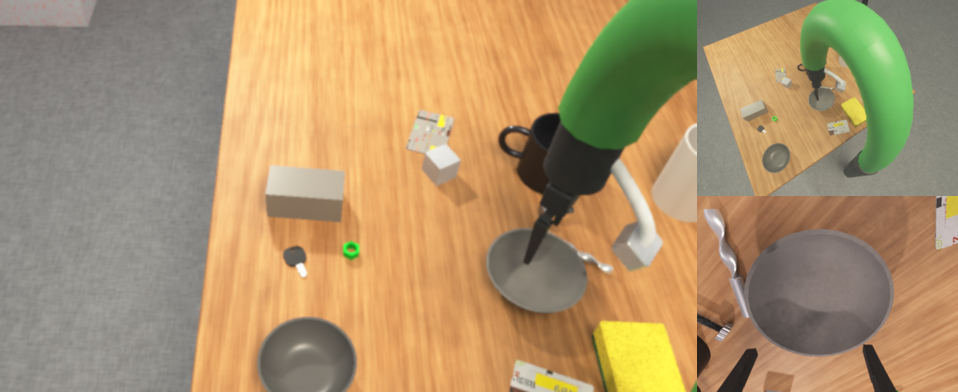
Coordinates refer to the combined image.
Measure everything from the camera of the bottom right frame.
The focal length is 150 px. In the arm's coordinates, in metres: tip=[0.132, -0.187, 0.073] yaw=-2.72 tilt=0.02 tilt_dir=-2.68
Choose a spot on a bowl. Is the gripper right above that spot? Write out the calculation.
Bowl: pixel (819, 292)
Going straight down, the gripper lands at: (812, 301)
Gap right in the image ≈ 0.007 m
Gap up in the image ≈ 0.009 m
Image right, in the arm's axes = (cos(yaw), sin(yaw)) = (cos(-2.72), sin(-2.72)) = (-0.912, -0.409)
Image up, in the arm's axes = (-sin(yaw), cos(yaw)) = (0.409, -0.912)
Move = gap right · image right + gap up · image up = 0.007 · (-0.912, -0.409) + 0.009 · (0.409, -0.912) = (-0.003, -0.011) m
Target = tip + move = (0.132, -0.187) + (-0.003, -0.011) = (0.129, -0.198) m
Length of the move = √((-0.003)² + (-0.011)²) = 0.011 m
Lined up (within 0.02 m)? 0.011 < 0.02, so yes
